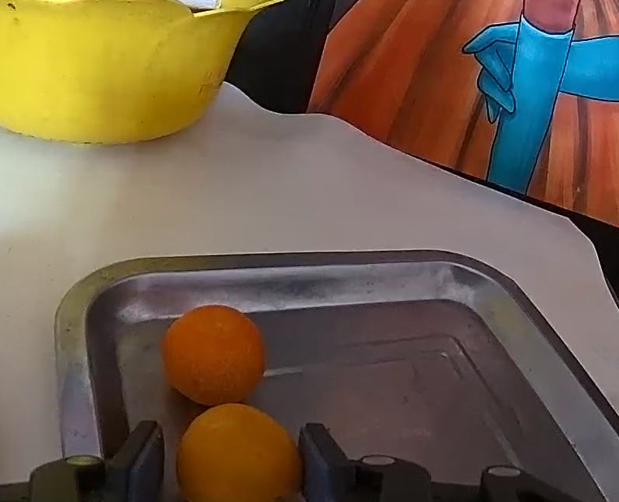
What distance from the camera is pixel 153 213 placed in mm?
273

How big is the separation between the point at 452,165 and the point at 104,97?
1.718ft

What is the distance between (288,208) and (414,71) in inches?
16.27

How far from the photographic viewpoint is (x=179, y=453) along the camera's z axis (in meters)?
0.140

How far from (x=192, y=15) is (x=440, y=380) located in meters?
0.201

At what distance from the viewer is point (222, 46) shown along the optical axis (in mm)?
309

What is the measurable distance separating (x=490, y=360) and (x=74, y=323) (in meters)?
0.170

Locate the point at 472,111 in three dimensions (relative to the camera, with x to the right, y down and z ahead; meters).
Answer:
(0.202, -0.172, 0.675)

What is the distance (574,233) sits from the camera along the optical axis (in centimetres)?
42.7

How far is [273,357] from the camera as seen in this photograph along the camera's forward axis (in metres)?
0.209

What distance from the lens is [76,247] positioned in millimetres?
235

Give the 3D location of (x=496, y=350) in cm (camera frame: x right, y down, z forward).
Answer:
(8.4, 4.2, 24.5)

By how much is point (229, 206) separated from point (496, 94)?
484 millimetres

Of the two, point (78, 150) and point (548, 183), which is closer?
point (78, 150)

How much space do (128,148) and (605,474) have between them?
0.300m

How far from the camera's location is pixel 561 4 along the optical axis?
59.8cm

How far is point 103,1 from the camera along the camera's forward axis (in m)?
0.229

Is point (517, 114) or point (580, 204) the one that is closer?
point (517, 114)

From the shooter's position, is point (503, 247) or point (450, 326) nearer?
point (450, 326)

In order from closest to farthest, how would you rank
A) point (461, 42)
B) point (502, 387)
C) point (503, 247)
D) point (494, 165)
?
point (502, 387), point (503, 247), point (461, 42), point (494, 165)

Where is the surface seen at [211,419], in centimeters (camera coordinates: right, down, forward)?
(-2.5, 4.4, 14.3)

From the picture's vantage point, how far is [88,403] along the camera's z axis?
155 mm

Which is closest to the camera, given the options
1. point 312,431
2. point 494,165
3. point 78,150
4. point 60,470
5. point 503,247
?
point 60,470
